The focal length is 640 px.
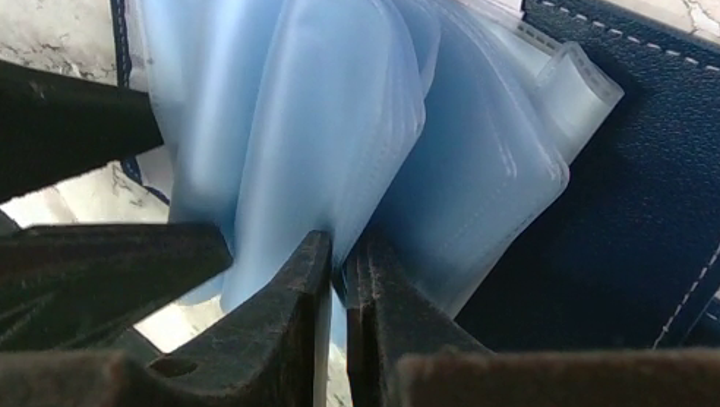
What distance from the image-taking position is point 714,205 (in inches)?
3.98

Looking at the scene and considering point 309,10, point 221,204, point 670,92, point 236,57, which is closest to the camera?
point 670,92

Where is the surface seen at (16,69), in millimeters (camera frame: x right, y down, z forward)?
(-78, -31, 143)

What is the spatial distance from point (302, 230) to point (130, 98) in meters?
0.054

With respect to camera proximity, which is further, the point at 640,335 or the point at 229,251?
the point at 229,251

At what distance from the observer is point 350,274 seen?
131mm

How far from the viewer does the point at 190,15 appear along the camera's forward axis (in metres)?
0.149

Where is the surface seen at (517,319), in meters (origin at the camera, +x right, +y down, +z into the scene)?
(0.033, 0.024, 0.133)

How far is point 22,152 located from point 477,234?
0.366 feet

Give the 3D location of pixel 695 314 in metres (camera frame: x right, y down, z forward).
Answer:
(0.059, 0.019, 0.110)

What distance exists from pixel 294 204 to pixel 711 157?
0.285ft

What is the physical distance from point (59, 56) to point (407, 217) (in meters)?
0.142

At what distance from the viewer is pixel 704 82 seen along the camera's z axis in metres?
0.095

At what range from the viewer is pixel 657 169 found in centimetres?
10.4

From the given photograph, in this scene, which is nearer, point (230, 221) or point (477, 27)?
point (477, 27)

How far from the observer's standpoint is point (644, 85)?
0.329 feet

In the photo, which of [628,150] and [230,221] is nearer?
[628,150]

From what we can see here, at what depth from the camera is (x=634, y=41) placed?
0.099 metres

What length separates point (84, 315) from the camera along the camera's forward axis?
13.8 cm

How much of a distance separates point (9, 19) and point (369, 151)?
0.525 ft

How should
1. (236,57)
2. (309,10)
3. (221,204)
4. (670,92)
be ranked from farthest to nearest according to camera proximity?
(221,204) → (236,57) → (309,10) → (670,92)

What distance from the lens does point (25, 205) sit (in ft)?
0.883

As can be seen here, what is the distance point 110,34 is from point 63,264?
91 millimetres
